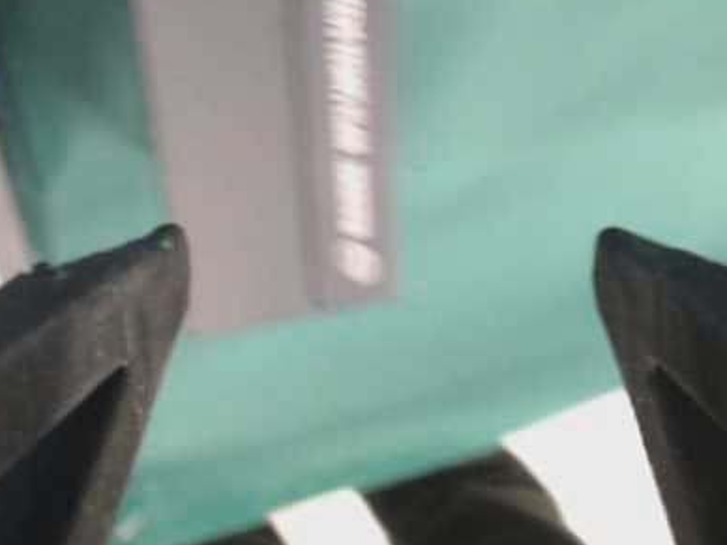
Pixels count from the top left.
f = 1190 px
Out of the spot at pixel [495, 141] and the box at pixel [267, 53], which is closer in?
the box at pixel [267, 53]
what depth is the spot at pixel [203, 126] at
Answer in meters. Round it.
0.25 meters
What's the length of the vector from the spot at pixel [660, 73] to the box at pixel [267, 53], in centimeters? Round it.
18 centimeters
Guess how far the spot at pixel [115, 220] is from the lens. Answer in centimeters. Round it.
35 centimeters
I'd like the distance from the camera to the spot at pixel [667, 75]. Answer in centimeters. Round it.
38 centimeters
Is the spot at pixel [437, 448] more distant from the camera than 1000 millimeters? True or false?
false
